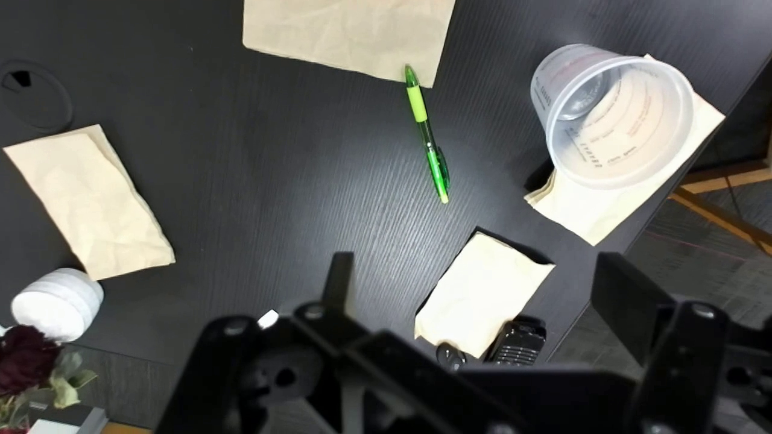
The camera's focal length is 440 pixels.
distance between the green pen @ (438,167) and the tan napkin @ (68,163)	37.0 centimeters
physical length of the tan napkin @ (68,163)	16.6 centimeters
the green pen @ (438,167) camera depth	43.0 centimeters
